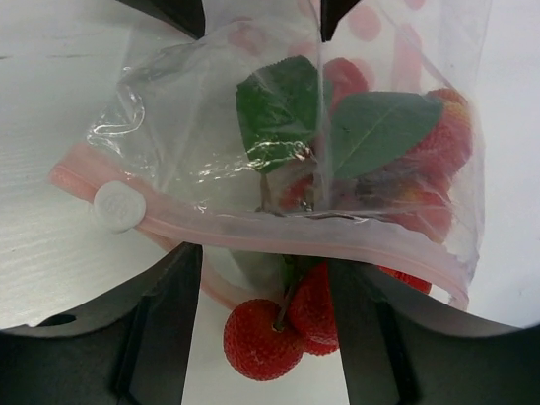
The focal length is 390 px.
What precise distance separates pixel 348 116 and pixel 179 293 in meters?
0.101

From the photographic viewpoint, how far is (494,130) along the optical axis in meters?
0.307

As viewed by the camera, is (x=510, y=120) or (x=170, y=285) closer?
(x=170, y=285)

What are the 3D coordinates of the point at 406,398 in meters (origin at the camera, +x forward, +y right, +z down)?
(0.069, 0.024, 0.035)

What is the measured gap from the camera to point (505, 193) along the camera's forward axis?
1.000ft

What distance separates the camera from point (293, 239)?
0.123m

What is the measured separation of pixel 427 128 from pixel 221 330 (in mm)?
146

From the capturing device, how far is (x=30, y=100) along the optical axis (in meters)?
0.183

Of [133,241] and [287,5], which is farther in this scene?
[287,5]

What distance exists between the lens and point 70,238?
185 millimetres

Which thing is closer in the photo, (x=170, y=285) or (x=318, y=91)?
(x=170, y=285)

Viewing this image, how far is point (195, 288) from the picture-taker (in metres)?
0.138

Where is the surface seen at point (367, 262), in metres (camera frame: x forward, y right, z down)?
(0.123, 0.031, 0.019)

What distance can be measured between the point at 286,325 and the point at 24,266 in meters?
0.124

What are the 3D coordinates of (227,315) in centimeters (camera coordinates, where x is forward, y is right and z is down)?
(21.1, -2.3, 6.2)

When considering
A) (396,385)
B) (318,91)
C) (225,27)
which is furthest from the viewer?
(225,27)

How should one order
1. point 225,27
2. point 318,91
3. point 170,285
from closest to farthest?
point 170,285, point 318,91, point 225,27

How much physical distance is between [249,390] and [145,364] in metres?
0.146

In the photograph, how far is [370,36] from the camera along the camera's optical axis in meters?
0.264

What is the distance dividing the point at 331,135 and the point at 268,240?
59 millimetres

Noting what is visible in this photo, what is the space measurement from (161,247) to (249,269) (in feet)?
0.154

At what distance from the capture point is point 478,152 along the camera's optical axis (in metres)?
0.296

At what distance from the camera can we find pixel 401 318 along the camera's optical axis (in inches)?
2.96
